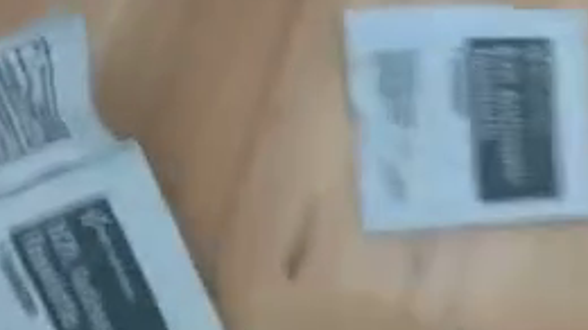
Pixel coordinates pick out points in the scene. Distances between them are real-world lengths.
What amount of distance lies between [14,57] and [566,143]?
11.8 cm

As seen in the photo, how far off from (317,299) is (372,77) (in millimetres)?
50

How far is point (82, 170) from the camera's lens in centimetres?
15.6

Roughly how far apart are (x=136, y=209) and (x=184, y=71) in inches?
1.21

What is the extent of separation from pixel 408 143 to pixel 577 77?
4.3 centimetres

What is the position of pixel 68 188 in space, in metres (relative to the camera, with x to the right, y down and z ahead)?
(-0.045, 0.005, 0.156)

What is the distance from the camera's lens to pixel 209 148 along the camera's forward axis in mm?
161

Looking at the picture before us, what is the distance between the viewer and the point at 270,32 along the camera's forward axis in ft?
0.54

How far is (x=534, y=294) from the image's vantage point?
0.16m

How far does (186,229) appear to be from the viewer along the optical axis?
159 millimetres

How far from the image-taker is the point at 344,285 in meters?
0.16

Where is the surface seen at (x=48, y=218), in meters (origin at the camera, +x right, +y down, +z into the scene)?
(-0.048, 0.011, 0.155)

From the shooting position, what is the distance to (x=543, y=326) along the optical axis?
16.0 centimetres

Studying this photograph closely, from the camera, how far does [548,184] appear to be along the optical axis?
163 mm

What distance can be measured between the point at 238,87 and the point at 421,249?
0.05m

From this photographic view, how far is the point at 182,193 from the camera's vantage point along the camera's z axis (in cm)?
15.9

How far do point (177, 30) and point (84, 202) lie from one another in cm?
4.1

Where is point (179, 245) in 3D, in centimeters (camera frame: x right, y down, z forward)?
(-2.3, 1.7, 15.6)
